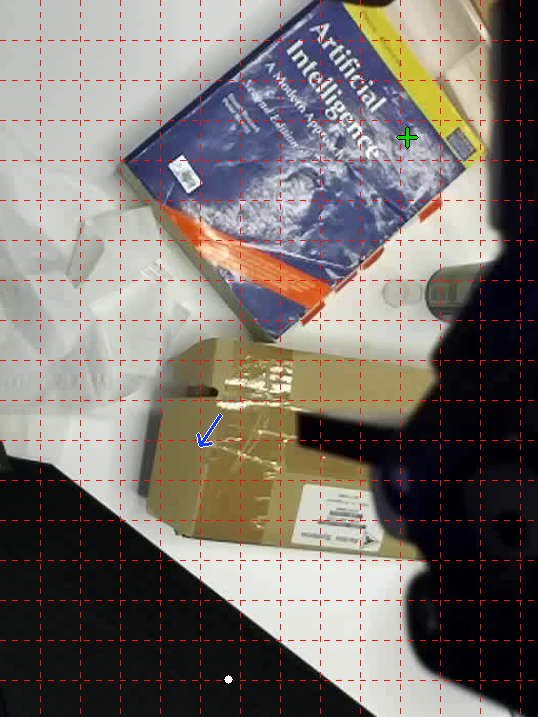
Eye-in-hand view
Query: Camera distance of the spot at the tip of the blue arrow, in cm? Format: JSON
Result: {"answer_cm": 56.1}
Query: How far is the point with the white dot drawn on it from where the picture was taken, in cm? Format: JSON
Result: {"answer_cm": 137.7}
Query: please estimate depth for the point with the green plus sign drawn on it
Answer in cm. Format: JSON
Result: {"answer_cm": 62.2}
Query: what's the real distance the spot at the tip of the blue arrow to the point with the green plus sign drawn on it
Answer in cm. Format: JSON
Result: {"answer_cm": 30.2}
